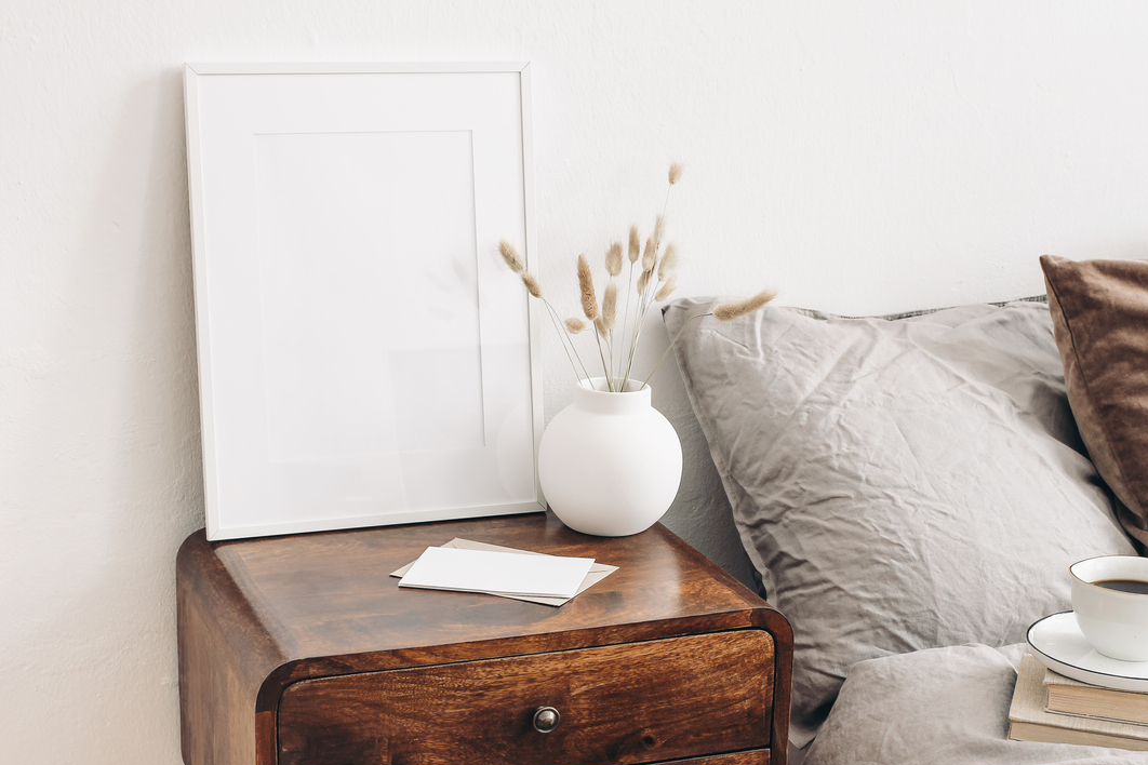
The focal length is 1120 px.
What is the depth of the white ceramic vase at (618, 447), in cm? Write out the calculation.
Opposite edges: (603, 378), (604, 536)
Actual size ≈ 16.5 cm
Size in the image = √((604 - 603)² + (536 - 378)²) = 158 px
Distance from the camera = focal length · actual size / size in the image = 1120 · 16.5 / 158 = 117.0 cm
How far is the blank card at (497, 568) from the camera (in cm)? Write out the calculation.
Opposite edges: (411, 566), (582, 579)
Actual size ≈ 16.3 cm
Size in the image = √((582 - 411)² + (579 - 566)²) = 171 px
Distance from the camera = focal length · actual size / size in the image = 1120 · 16.3 / 171 = 106.8 cm
